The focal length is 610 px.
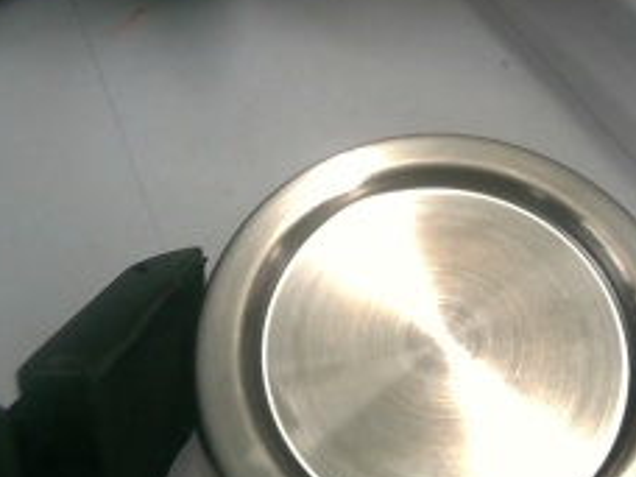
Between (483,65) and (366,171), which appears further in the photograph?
(483,65)

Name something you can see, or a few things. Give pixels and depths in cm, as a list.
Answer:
- round silver metal lid [447, 361]: 7.3 cm

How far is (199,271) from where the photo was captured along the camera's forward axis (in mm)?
90

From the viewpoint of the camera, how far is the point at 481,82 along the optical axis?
132 millimetres

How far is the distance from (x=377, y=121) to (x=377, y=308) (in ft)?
0.202

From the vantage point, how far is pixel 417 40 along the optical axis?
14.0 cm

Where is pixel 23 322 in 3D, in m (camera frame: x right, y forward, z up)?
(-0.052, 0.114, -0.015)

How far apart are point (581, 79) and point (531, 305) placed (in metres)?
0.077

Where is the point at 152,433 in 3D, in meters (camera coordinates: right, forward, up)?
(-0.019, 0.074, -0.023)

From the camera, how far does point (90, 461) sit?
0.209ft

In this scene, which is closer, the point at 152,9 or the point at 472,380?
the point at 472,380

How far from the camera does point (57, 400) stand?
63 millimetres

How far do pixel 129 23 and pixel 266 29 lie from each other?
33 millimetres

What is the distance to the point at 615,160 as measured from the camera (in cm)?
11.8

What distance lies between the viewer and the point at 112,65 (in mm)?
145

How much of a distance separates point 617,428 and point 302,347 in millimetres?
39

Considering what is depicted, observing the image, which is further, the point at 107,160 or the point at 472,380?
the point at 107,160

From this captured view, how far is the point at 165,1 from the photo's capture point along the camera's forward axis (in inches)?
6.07
